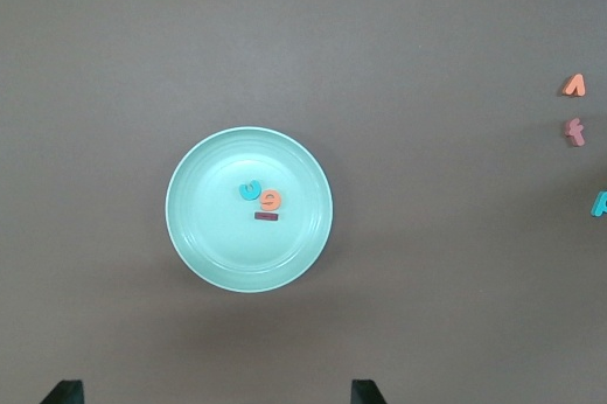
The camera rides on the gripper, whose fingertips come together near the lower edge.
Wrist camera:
In gripper-forward terms, how far away is the green plate @ <245, 253> from the tips?
Answer: Around 39.4 cm
how far left-right is the green plate @ <245, 253> relative to the hand
Answer: Right by 0.7 cm
